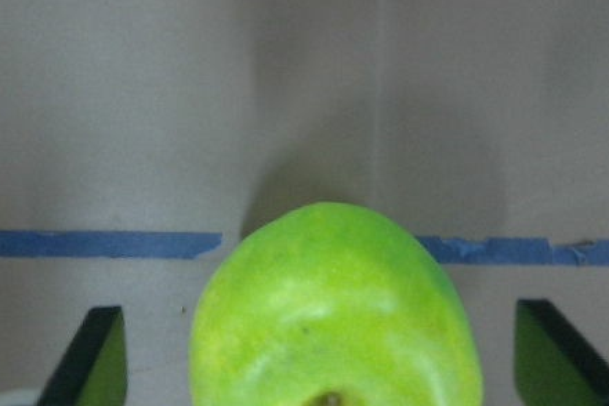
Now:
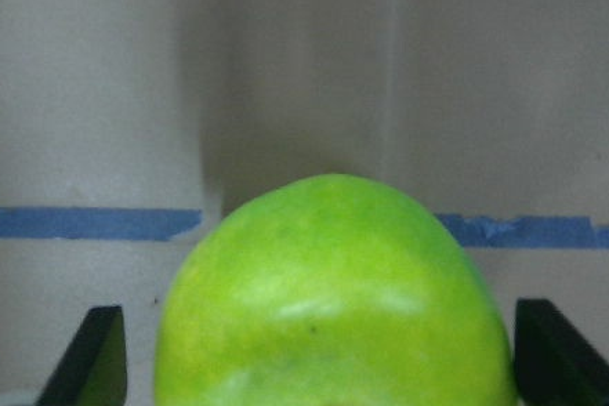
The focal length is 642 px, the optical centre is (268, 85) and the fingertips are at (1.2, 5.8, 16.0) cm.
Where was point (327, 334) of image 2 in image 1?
[316, 332]
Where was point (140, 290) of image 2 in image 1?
[170, 301]
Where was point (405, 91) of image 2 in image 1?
[390, 135]
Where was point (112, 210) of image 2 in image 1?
[147, 233]
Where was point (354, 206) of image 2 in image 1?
[334, 228]
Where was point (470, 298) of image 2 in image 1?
[426, 299]
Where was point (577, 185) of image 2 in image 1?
[535, 212]
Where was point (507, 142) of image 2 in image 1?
[475, 177]
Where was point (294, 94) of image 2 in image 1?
[300, 137]
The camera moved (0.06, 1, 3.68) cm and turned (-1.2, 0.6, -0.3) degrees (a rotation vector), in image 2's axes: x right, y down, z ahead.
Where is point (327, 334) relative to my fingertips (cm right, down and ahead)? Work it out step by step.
In image 1: (316, 332)
Lens distortion: small, but the shift is too small to rely on once the turn is undone
Estimated depth: about 13.4 cm
Right of the camera = (x - centre x) * depth / focal length = (327 - 268) * 13.4 / 642 = 1.2 cm
Down from the camera = (y - centre y) * depth / focal length = (334 - 85) * 13.4 / 642 = 5.2 cm
From the fingertips = (right, down, depth) - fingertips = (1.2, 5.2, 13.4) - (1.2, 5.8, 16.0) = (0.0, -0.6, -2.6) cm
Between the fingers? maybe
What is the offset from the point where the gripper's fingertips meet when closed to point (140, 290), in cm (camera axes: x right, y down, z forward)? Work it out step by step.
In image 1: (170, 301)
Lens distortion: small
Corrected for the turn = (170, 301) rotated by (1.2, -0.6, 0.3) degrees = (163, 286)
Shift in x = 163 - 140 = 23 px
Pixels from centre = 163 - 268 = -105 px
Depth = (focal length * move right - pixels from centre * move ahead) / shift = (642 * 0.06 - (-105) * 3.68) / 23 = (38.52 - (-386.4)) / 23 = 424.92 / 23 = 18.5 cm
Right of the camera = (x - centre x) * depth / focal length = (140 - 268) * 18.5 / 642 = -3.7 cm
Down from the camera = (y - centre y) * depth / focal length = (290 - 85) * 18.5 / 642 = 5.9 cm
From the fingertips = (right, down, depth) - fingertips = (-3.7, 5.9, 18.5) - (1.2, 5.8, 16.0) = (-4.9, 0.1, 2.5) cm
Between the fingers? no
